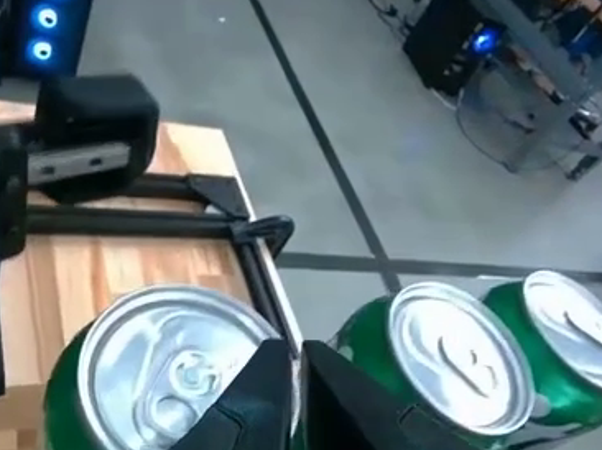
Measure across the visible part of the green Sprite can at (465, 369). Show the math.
Real span ≈ 5.8 cm
Edges: (373, 301), (527, 416)
Apparent span = √((527 − 373)² + (416 − 301)²) = 192 px
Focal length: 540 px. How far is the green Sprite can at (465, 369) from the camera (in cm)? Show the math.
Distance = focal length × real span ÷ apparent span = 540 × 5.8 ÷ 192 = 16.3 cm
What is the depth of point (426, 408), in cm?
15.3
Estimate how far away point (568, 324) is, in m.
0.201
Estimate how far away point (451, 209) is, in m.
2.422
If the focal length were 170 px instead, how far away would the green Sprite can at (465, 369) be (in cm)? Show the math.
Distance = focal length × real span ÷ apparent span = 170 × 5.8 ÷ 192 = 5.1 cm
